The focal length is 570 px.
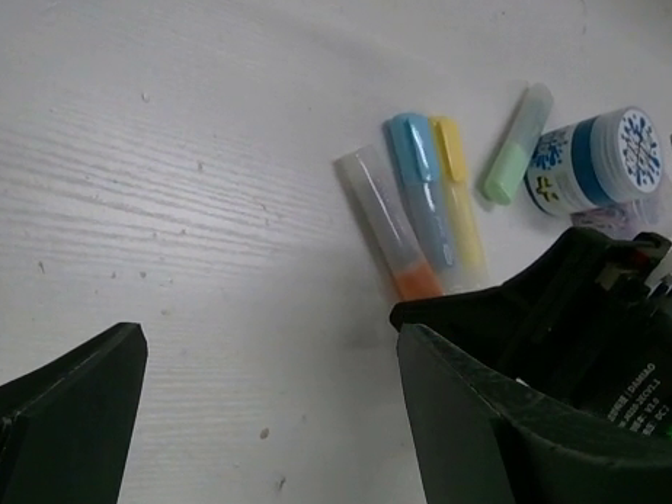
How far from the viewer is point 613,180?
1.291 ft

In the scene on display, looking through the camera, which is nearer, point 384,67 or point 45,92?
point 45,92

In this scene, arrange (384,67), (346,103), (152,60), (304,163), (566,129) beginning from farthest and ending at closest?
(566,129) > (384,67) > (346,103) > (304,163) > (152,60)

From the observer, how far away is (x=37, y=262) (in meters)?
0.225

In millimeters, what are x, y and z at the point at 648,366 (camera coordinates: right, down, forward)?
(121, 45, 228)

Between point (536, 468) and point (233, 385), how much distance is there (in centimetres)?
22.1

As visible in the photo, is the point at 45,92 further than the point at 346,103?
No

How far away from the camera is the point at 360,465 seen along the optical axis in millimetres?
310

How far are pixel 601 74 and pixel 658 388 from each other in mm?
390

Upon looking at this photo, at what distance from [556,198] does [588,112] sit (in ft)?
0.420

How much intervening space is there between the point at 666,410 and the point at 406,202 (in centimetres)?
18.4

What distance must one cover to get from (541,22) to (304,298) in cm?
33.4

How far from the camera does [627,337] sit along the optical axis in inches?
9.21

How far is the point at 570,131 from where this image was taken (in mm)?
418

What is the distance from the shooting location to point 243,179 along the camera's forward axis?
0.291m

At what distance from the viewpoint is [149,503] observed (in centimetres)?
23.8

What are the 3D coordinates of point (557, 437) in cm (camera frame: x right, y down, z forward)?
(2.8, 2.4, 7.4)

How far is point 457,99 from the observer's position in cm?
40.4

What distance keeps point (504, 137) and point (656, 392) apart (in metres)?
0.248

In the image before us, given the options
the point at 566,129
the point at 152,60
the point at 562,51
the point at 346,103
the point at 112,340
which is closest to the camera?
the point at 112,340

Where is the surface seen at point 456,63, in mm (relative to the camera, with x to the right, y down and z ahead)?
(83, -132, 409)

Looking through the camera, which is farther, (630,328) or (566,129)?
(566,129)

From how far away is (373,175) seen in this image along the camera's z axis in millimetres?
345
